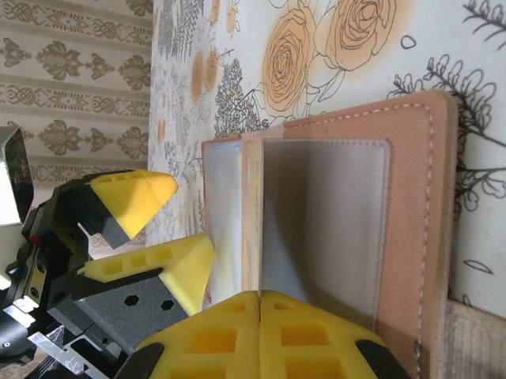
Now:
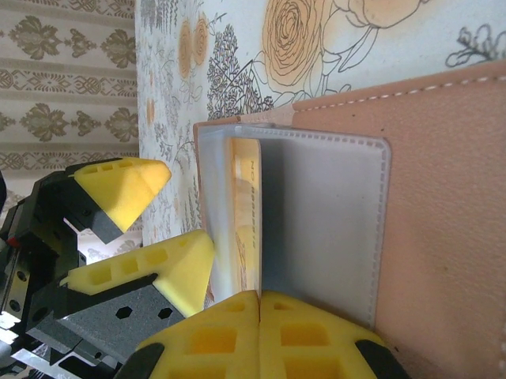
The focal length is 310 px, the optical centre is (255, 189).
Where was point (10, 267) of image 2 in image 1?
[31, 260]
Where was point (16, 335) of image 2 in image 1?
[34, 320]
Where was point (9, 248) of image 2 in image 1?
[29, 244]
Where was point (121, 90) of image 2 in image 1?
[134, 110]
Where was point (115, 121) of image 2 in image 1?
[126, 139]
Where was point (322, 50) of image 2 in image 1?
[306, 84]
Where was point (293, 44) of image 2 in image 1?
[286, 78]
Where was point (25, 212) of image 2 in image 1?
[46, 213]
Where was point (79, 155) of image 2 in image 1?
[90, 170]
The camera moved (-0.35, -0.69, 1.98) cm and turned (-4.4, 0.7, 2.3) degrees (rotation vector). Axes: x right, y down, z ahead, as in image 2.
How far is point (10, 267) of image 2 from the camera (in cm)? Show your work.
Match in image 1: (31, 260)
Lens distortion: small
With the camera's turn undone = (31, 260) rotated by (4.4, -0.7, -2.3) degrees = (31, 245)
Shift in y = 245 - 267 = -22 px
Pixels from centre = 245 - 189 = 56 px
Depth = (focal length * move down - pixels from centre * move ahead) / shift = (310 * (-0.69) - 56 * 1.98) / (-22) = (-213.9 - 110.88) / (-22) = -324.78 / (-22) = 14.8 cm
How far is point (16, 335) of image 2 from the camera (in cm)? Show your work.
Match in image 1: (34, 320)
Lens distortion: small
With the camera's turn undone = (34, 320) rotated by (4.4, -0.7, -2.3) degrees = (40, 302)
Shift in y = 302 - 335 = -33 px
Pixels from centre = 302 - 189 = 113 px
Depth = (focal length * move down - pixels from centre * move ahead) / shift = (310 * (-0.69) - 113 * 1.98) / (-33) = (-213.9 - 223.74) / (-33) = -437.64 / (-33) = 13.3 cm
